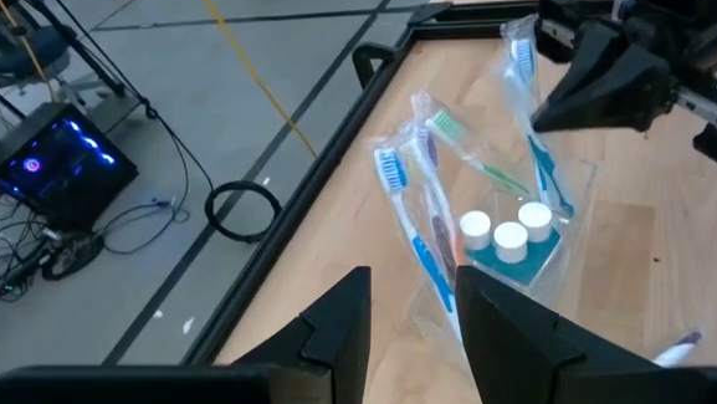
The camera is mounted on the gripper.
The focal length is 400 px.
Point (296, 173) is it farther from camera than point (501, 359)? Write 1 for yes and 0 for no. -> 1
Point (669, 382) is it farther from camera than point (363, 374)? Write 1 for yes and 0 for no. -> 0
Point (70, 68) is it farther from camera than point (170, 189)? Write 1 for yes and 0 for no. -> 1
